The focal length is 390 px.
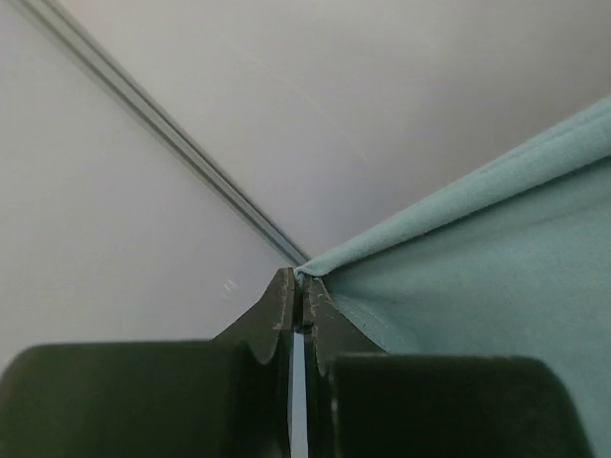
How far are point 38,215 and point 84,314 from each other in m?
0.107

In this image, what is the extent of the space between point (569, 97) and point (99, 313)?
28.00 inches

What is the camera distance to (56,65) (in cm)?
48.3

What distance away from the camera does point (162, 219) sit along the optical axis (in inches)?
20.48

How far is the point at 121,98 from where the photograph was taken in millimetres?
557

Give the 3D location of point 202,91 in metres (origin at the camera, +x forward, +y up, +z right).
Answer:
(0.573, 0.205, -0.153)

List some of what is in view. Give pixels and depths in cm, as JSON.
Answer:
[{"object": "cloth", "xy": [482, 267], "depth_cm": 17.3}]

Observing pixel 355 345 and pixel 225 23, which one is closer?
pixel 355 345

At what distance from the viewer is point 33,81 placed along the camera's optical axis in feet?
1.461

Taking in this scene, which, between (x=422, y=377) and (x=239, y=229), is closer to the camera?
(x=422, y=377)

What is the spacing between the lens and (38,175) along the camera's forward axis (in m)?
0.393

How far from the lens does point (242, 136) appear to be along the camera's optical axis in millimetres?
627

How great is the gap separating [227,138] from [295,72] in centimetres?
15.5

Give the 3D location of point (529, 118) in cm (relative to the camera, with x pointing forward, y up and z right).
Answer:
(61.4, 17.7, 36.0)

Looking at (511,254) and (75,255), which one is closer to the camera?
(511,254)

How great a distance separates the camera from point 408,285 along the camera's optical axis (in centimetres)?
17.1

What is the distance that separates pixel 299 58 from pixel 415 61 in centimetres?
16.5

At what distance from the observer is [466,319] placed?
0.183m
